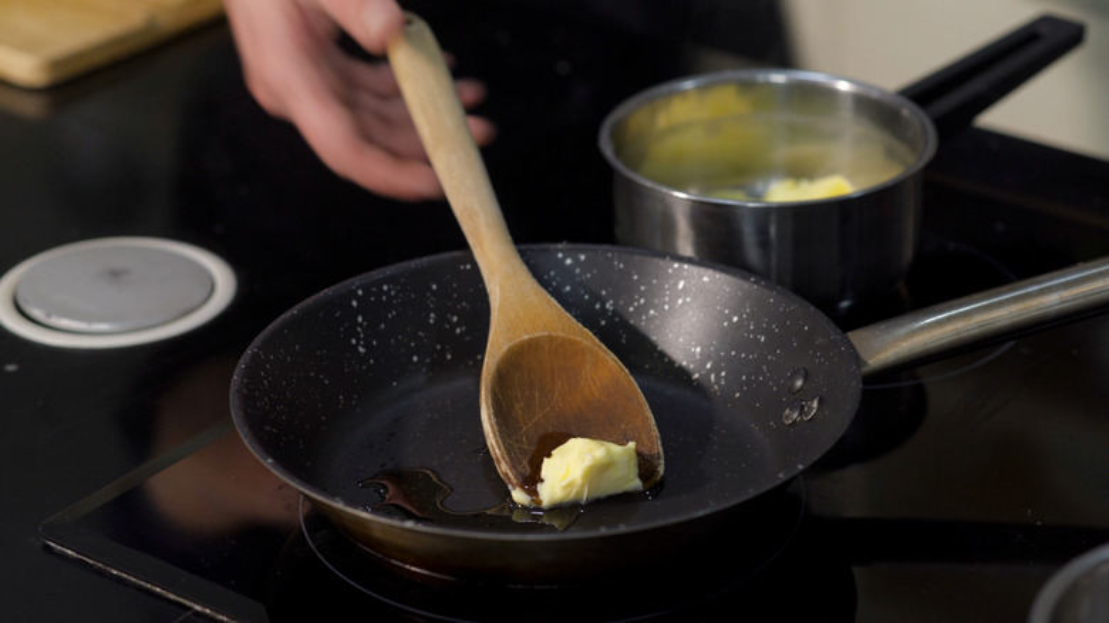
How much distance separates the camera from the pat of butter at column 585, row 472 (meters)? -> 0.694 m
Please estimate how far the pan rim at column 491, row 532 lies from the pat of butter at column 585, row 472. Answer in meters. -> 0.071 m
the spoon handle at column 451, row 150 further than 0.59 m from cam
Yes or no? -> yes
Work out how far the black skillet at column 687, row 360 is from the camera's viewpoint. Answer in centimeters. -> 79.0 cm
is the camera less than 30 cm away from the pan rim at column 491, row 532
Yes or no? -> no
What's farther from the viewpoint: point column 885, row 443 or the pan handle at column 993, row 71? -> the pan handle at column 993, row 71
